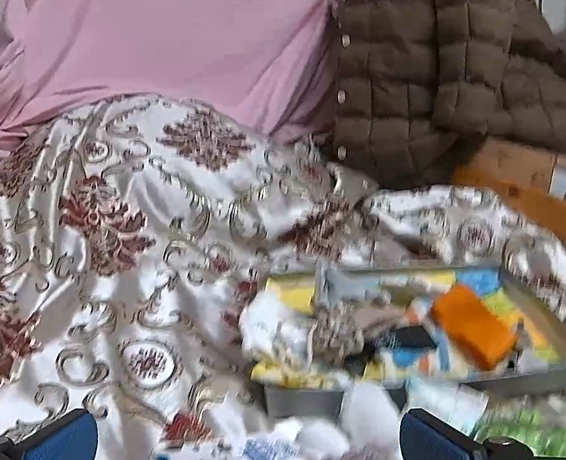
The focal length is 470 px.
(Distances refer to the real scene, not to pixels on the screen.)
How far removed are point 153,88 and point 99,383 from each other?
856mm

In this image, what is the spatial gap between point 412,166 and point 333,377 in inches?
25.71

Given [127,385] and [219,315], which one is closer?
[127,385]

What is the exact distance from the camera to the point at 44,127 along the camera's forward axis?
85.1 cm

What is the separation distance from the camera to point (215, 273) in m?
0.686

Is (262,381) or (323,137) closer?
(262,381)

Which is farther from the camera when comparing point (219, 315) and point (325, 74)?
point (325, 74)

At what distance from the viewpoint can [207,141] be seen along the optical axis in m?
0.852

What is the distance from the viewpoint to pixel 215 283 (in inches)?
25.38

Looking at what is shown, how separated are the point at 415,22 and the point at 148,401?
0.935 metres

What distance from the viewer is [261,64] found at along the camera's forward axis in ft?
4.039

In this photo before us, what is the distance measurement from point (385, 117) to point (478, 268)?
1.575ft

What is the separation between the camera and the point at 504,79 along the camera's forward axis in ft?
3.009

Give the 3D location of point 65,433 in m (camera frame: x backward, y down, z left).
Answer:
(-0.105, 0.052, 0.057)

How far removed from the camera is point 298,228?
0.799m

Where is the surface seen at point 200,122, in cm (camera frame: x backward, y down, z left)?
(-90.3, -21.5, 15.9)

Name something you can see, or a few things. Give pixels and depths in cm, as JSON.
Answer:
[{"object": "grey tray", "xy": [531, 379], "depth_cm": 41.0}, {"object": "orange sponge", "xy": [472, 326], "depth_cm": 45.2}, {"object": "brown quilted jacket", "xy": [443, 56], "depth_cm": 91.8}]

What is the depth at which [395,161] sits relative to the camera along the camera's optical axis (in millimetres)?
985
